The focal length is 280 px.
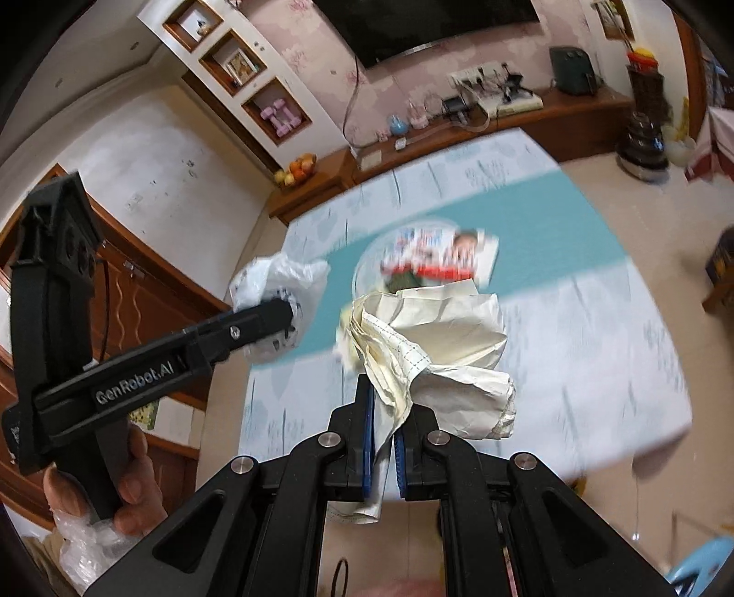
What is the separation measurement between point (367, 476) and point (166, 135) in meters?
3.240

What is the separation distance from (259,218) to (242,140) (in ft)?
3.561

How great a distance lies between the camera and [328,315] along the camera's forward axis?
0.465 m

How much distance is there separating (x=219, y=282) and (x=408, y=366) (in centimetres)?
269.9

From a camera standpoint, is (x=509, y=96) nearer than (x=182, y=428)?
Yes

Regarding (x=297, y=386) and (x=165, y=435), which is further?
(x=165, y=435)

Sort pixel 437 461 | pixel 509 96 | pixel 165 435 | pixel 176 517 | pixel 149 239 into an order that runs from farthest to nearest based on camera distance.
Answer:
pixel 149 239, pixel 165 435, pixel 509 96, pixel 437 461, pixel 176 517

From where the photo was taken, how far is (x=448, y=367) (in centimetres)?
10.9

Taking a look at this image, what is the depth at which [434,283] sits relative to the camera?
0.386 metres

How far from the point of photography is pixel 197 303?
2.077 meters

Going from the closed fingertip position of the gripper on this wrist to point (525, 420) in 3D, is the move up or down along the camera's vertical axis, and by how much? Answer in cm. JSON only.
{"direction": "down", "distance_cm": 7.0}

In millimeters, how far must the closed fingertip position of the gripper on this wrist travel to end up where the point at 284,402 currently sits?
340

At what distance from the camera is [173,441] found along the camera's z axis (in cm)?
150.4

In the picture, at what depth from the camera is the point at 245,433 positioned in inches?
16.72

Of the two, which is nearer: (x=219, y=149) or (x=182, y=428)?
(x=182, y=428)

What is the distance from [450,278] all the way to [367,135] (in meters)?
1.660

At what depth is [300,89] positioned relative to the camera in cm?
121.7

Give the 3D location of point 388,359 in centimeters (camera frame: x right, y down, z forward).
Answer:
(0.4, 1.7, 11.0)

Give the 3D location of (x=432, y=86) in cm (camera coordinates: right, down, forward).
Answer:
(32.1, -136.7, 126.0)

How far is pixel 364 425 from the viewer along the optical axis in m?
0.088

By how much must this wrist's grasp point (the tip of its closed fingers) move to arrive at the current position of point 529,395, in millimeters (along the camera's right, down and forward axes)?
(155, 46, 126)

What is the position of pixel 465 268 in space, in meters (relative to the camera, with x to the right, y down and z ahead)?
(0.117, -0.063, 0.366)

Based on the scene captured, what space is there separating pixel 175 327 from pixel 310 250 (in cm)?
202.5

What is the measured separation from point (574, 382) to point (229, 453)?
179.9 centimetres

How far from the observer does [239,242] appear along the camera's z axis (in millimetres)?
2637

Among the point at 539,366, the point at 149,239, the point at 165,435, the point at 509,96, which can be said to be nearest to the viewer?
the point at 539,366

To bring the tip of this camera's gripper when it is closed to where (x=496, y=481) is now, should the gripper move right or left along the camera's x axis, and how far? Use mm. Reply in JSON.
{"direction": "right", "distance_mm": 32}
